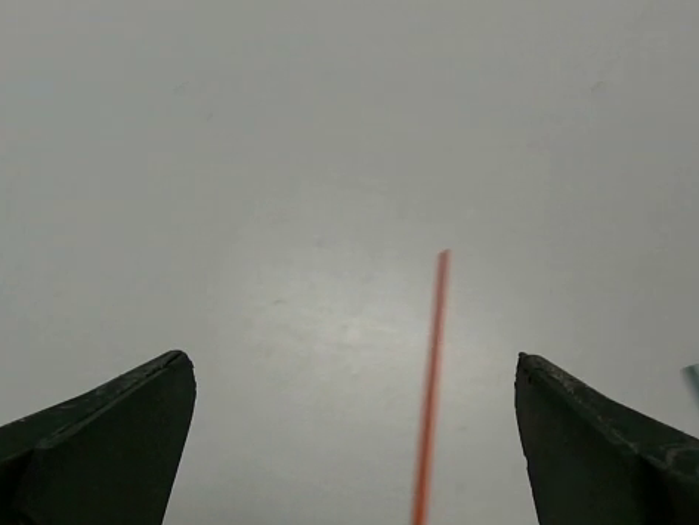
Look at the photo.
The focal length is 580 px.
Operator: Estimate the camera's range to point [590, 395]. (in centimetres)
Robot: The depth is 10.8 centimetres.
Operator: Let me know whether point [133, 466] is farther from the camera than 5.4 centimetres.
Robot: yep
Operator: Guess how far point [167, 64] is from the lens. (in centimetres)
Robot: That's 45.4 centimetres.
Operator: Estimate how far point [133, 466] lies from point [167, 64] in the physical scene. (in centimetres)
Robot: Estimated: 40.1 centimetres.
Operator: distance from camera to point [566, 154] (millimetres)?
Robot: It's roughly 456 millimetres from the lens.
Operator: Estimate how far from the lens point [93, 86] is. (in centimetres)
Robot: 44.4 centimetres, roughly.
